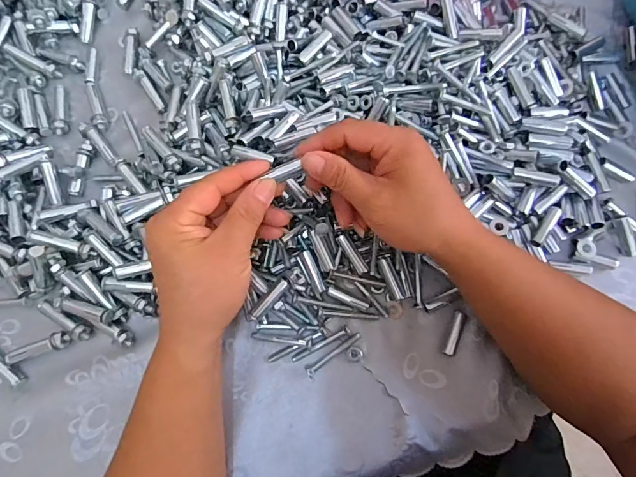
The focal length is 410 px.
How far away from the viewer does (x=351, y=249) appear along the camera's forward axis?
35.6cm

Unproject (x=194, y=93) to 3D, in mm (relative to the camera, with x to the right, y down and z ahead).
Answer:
(-117, -138, 385)

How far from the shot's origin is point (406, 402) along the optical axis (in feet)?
1.131

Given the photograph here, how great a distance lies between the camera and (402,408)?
34.3cm

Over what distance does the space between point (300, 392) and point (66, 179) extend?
0.972 ft

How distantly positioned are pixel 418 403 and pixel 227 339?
17.4 cm

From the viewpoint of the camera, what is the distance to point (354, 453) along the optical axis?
1.105ft

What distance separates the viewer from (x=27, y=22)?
0.413m

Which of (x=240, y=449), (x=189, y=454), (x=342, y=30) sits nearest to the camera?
(x=189, y=454)

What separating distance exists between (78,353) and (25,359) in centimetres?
4.8

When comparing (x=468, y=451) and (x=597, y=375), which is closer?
(x=597, y=375)

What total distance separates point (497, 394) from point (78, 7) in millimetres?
553

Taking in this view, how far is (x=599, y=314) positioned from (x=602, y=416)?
3.04 inches

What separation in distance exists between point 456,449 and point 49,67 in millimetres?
535

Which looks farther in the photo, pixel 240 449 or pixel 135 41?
pixel 135 41

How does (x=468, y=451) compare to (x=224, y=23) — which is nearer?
(x=468, y=451)

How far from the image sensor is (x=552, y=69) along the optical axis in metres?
0.391

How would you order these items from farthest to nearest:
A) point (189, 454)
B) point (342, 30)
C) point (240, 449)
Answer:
point (342, 30) > point (240, 449) > point (189, 454)

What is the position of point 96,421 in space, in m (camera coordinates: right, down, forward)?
(-0.187, 0.154, 0.343)

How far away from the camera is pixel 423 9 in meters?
0.401

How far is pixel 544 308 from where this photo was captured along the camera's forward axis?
28.8cm

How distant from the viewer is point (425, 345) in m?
0.357

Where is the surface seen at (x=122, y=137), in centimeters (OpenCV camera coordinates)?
(-19.5, -10.1, 40.4)
